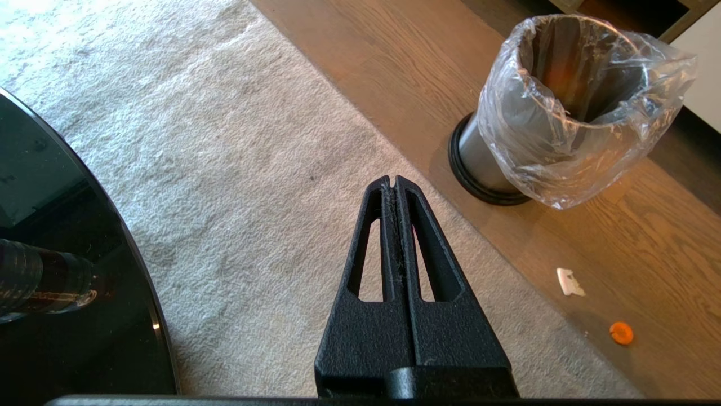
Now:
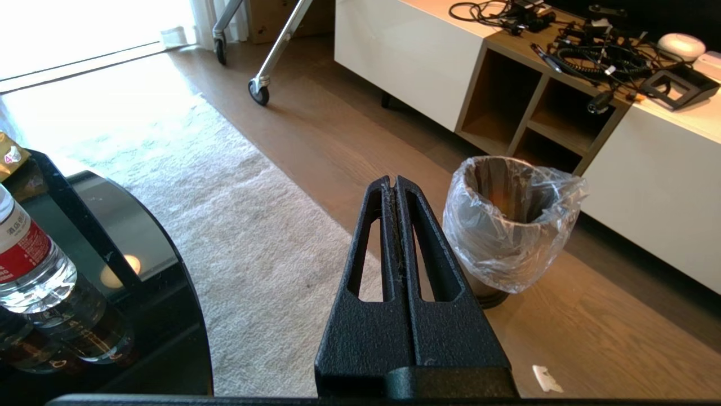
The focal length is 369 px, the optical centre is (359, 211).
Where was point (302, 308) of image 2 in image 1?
[305, 204]
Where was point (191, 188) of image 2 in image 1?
[161, 52]
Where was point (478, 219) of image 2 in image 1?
[530, 115]
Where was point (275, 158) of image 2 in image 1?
[264, 7]
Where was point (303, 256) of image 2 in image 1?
[305, 141]
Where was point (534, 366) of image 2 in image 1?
[558, 269]
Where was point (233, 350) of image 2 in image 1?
[234, 251]
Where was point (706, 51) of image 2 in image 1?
out of view
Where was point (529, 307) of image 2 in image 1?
hidden
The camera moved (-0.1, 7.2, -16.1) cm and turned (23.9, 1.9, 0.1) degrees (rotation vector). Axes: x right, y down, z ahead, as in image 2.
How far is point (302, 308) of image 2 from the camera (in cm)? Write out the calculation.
Same point in image 1: (305, 204)
Lens distortion: small
Without the rotation = (305, 204) rotated by (-23.9, -1.9, -0.1) degrees = (287, 367)
Disparity in y = 367 - 308 = 59 px
Pixels from centre = 367 - 211 = 156 px
Depth = (focal length * move down - pixels from centre * move ahead) / disparity = (369 * 7.2 - 156 * (-16.1)) / 59 = (2656.8 - (-2511.6)) / 59 = 5168.4 / 59 = 87.6 cm
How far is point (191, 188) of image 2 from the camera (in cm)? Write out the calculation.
Same point in image 1: (161, 52)
Lens distortion: small
Without the rotation = (161, 52) rotated by (-23.9, -1.9, -0.1) degrees = (162, 214)
Disparity in x = 162 - 191 = -29 px
Pixels from centre = 162 - 359 = -197 px
Depth = (focal length * move right - pixels from centre * move ahead) / disparity = (369 * (-0.1) - (-197) * (-16.1)) / (-29) = (-36.9 - 3171.7) / (-29) = -3208.6 / (-29) = 110.6 cm
